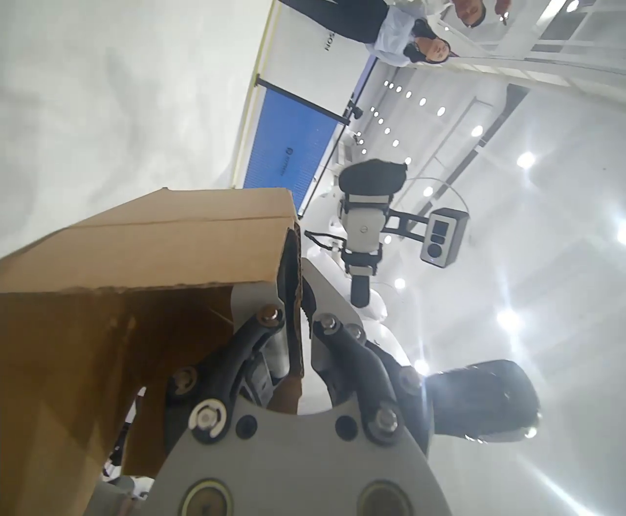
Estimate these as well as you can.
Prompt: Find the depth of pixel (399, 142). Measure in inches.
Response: About 226.8 in.

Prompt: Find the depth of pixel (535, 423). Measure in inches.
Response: Looks like 16.4 in.

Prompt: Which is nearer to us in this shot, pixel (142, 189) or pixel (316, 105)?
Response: It's pixel (142, 189).

